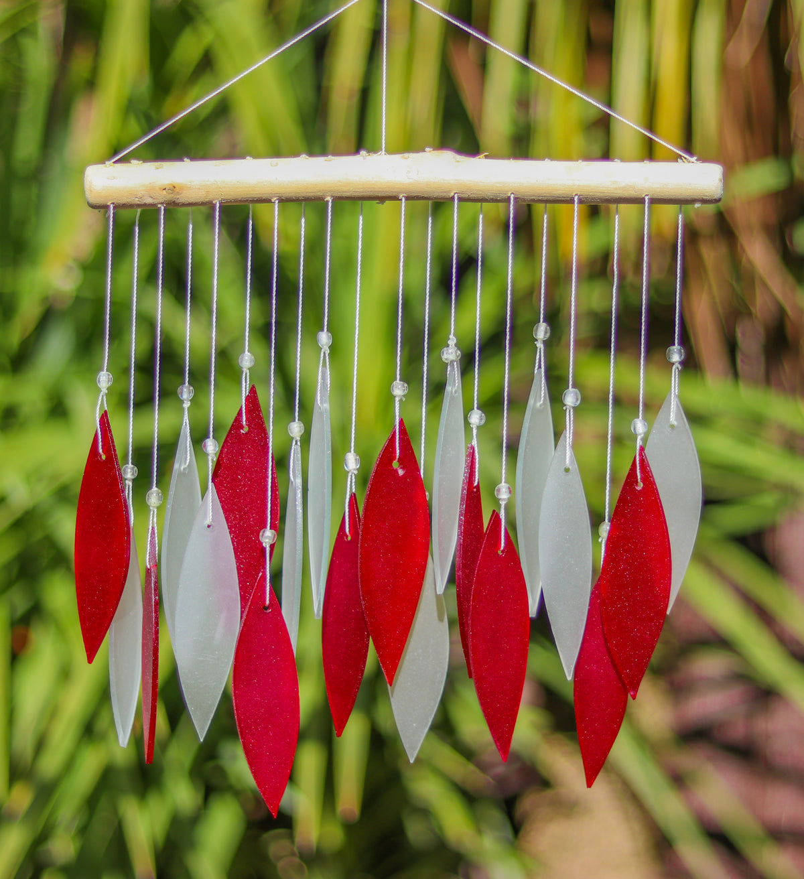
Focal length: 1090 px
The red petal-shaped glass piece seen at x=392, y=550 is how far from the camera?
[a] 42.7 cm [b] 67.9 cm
a
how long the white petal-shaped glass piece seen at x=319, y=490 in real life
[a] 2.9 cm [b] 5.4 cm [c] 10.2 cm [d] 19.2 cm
c
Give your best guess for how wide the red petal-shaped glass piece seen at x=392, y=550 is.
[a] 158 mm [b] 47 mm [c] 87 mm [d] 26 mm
d
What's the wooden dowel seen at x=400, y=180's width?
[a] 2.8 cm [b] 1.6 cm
b
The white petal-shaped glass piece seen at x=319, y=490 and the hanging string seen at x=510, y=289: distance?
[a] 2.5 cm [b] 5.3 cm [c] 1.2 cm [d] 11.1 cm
d
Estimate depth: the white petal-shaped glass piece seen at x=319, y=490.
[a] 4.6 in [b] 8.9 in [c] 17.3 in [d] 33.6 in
c
